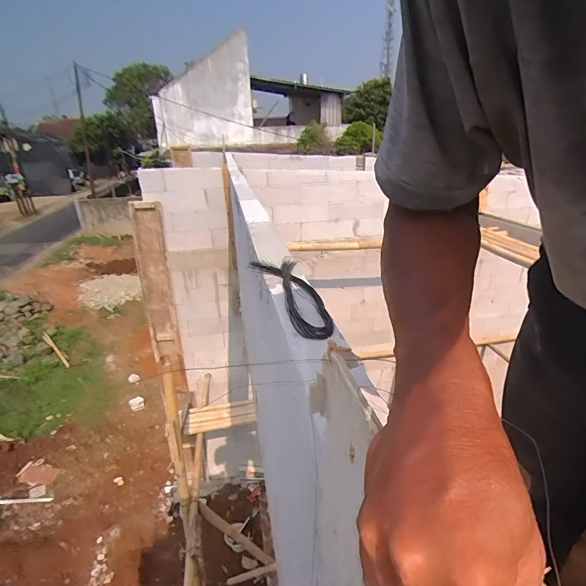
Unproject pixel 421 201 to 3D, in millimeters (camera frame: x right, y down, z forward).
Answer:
(101, -72, 291)

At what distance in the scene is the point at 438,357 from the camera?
0.21m

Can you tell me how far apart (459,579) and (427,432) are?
0.188ft

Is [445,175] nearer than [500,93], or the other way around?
[500,93]

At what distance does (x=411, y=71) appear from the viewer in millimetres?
253

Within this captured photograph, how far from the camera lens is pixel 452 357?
0.21 m

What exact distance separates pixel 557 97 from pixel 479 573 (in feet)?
0.74

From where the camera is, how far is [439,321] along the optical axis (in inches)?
8.92

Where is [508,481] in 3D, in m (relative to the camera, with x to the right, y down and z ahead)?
(0.092, 0.080, 0.158)

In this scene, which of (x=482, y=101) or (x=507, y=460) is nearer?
(x=507, y=460)

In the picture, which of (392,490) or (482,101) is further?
(482,101)

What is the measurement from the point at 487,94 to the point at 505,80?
0.036ft

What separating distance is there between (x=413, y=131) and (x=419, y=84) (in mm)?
30

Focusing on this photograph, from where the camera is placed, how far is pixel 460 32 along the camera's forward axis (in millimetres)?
215

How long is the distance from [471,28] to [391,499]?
0.826 feet

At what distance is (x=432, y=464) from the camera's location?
0.17 meters

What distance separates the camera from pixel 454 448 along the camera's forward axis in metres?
0.17

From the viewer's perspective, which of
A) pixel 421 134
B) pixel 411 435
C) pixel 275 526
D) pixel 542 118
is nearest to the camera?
pixel 411 435

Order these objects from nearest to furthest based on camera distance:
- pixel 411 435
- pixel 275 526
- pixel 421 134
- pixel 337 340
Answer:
1. pixel 411 435
2. pixel 421 134
3. pixel 337 340
4. pixel 275 526

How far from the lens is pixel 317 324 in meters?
0.68

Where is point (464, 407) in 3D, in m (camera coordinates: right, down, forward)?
(0.085, 0.057, 0.184)

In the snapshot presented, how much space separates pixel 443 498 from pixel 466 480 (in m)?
0.01

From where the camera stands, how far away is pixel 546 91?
0.647 ft
